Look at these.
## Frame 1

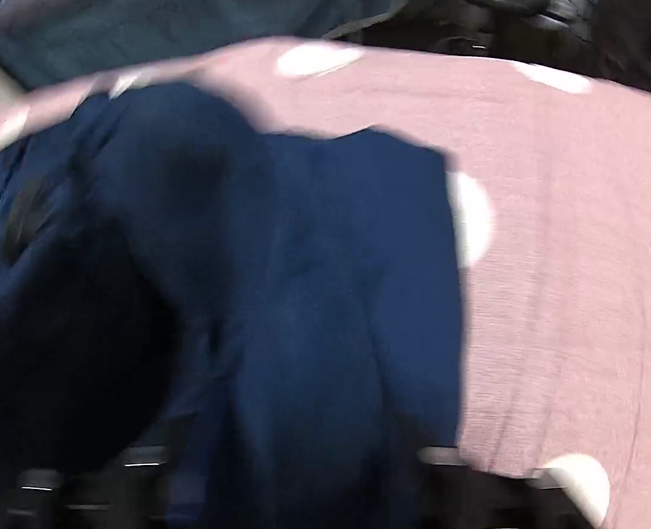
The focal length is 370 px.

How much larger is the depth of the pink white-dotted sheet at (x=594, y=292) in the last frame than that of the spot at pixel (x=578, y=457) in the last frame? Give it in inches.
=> 1.1 in
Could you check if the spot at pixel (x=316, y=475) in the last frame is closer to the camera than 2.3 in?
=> nope
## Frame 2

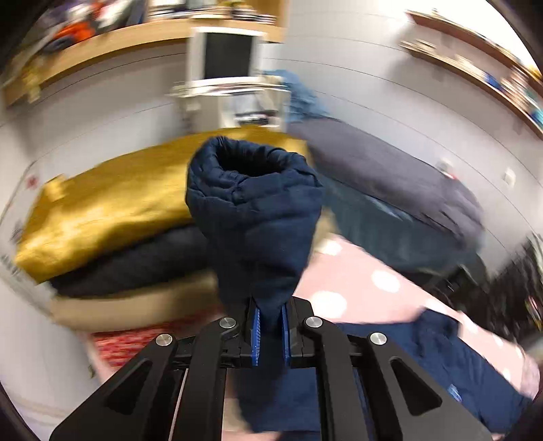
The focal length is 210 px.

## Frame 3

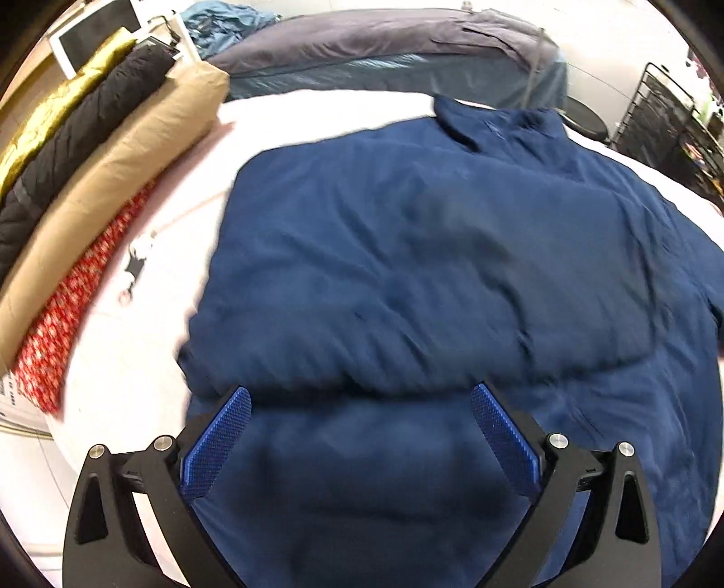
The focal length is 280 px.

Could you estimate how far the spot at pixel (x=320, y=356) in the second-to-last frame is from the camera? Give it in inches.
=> 2.5 in
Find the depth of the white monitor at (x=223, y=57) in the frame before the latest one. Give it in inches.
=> 28.2 in
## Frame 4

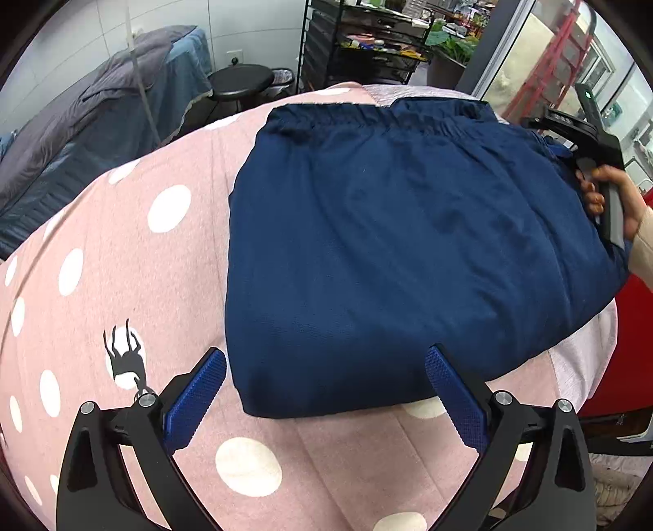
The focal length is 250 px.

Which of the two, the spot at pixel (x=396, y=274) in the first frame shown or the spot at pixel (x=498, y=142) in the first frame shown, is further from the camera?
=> the spot at pixel (x=498, y=142) in the first frame shown
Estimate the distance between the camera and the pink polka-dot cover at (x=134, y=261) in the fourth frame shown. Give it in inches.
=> 9.9 in
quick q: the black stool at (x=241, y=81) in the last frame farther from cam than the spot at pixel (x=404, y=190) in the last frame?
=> yep
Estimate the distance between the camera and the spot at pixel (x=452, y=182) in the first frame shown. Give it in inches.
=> 8.5 in
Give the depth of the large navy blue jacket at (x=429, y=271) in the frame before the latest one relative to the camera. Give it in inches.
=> 6.4 in
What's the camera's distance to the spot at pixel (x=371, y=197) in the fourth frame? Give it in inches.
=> 7.7 in
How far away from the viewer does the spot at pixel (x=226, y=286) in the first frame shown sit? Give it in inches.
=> 6.2 in
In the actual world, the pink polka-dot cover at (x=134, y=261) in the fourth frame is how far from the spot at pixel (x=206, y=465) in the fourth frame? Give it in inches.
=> 10.0 in
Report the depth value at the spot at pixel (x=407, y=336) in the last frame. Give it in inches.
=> 6.0 in
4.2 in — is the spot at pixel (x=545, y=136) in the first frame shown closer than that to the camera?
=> nope
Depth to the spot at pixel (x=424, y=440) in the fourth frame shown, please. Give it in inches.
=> 7.9 in
